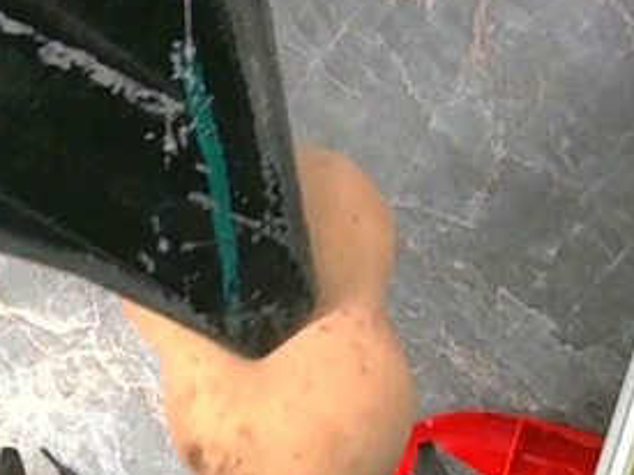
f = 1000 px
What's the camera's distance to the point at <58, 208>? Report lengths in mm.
107 millimeters
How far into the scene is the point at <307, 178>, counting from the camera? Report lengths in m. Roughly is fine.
0.13 meters
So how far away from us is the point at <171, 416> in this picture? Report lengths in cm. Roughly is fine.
13 centimeters
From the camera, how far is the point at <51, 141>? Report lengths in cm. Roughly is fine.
10 centimeters
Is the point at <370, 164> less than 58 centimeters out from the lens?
yes
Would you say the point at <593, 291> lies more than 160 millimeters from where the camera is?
yes
